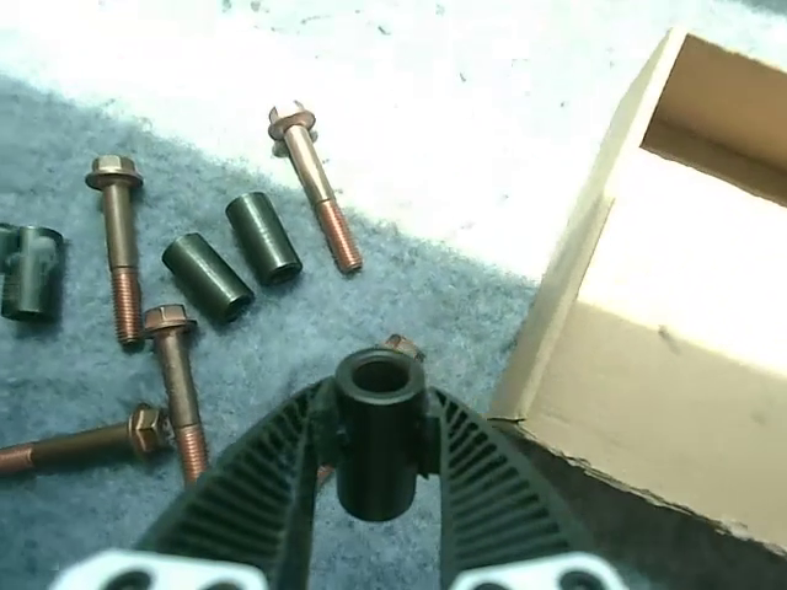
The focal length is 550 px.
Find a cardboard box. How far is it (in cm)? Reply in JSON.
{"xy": [646, 374], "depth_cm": 21.3}
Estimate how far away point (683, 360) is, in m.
0.215
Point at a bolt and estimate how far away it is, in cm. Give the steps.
Location: (290, 119)
Edges: (284, 105), (340, 269)
Apparent size = √((340 − 284)² + (269 − 105)²) = 173 px
Actual size ≈ 6.9 cm
Distance from the camera = focal length × actual size ÷ apparent size = 550 × 6.9 ÷ 173 = 21.9 cm
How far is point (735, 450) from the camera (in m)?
0.207
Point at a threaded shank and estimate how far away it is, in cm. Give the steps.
Location: (332, 220)
Edges: (324, 200), (353, 271)
Apparent size = √((353 − 324)² + (271 − 200)²) = 77 px
Actual size ≈ 3.1 cm
Distance from the camera = focal length × actual size ÷ apparent size = 550 × 3.1 ÷ 77 = 22.1 cm
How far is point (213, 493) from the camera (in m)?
0.086
